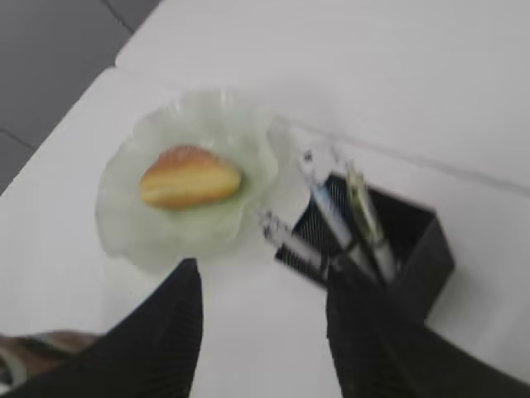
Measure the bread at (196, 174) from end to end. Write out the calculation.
Physical size ~ 10.0 cm
Opposite edges: (140, 187), (232, 166)
Apparent size = sqrt((232 - 140)**2 + (187 - 166)**2) = 94 px
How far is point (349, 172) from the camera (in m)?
0.241
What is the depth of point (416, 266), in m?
0.234
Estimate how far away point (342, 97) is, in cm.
43.8
